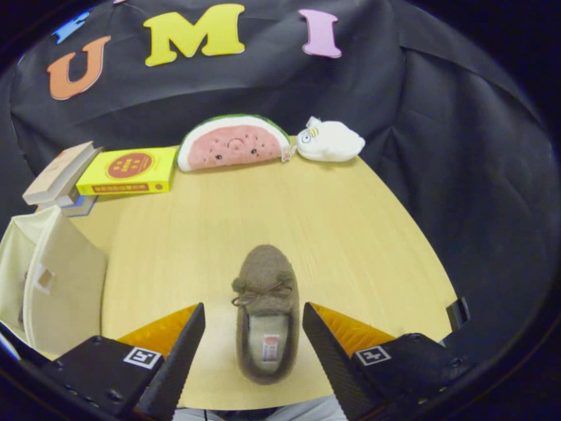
- distance from camera to pixel column 365, row 171 (centimetres): 63.5
- farthest of pixel column 349, row 237 and pixel column 343, row 274: pixel column 349, row 237
- camera-to-pixel column 216, row 340 distance (centimetres): 22.3
- larger camera distance pixel column 192, row 290 or pixel column 415, row 217: pixel column 415, row 217
- pixel column 152, row 289 distance to camera (centimetres): 26.5
- pixel column 365, row 171 → pixel column 343, row 274 length (centimetres): 43.8
